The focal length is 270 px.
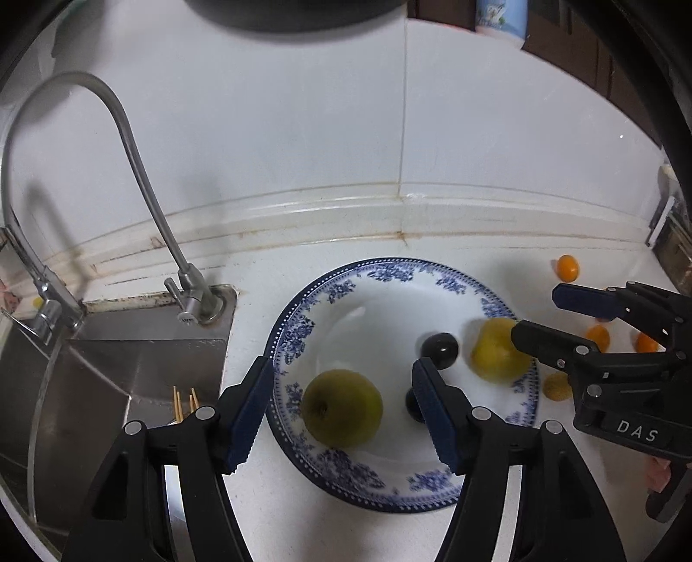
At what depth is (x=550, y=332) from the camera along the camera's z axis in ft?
0.343

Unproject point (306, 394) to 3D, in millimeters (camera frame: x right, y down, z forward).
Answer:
(-21, 59, 146)

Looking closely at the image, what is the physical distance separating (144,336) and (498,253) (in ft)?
1.424

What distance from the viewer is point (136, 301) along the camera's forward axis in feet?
0.881

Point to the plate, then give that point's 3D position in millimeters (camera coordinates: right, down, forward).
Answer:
(346, 471), at (2, 111, 139)

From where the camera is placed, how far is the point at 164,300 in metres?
0.269

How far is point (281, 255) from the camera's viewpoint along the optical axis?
293 mm

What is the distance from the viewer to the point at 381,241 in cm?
30.2

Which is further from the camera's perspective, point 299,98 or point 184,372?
point 184,372

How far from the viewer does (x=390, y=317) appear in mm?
225

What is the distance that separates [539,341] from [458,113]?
23.1 centimetres

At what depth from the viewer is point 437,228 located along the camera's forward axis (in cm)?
30.2

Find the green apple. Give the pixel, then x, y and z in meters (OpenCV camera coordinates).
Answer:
(342, 409), at (0.000, 0.062, 0.134)

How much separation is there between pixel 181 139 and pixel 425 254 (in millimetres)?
293

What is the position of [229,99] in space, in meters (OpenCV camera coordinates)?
(-0.107, -0.182, 0.183)

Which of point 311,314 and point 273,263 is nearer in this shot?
point 311,314

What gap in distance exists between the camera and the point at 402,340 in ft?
0.689

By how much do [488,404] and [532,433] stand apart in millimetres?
122

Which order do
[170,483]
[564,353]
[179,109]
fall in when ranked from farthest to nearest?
1. [179,109]
2. [170,483]
3. [564,353]
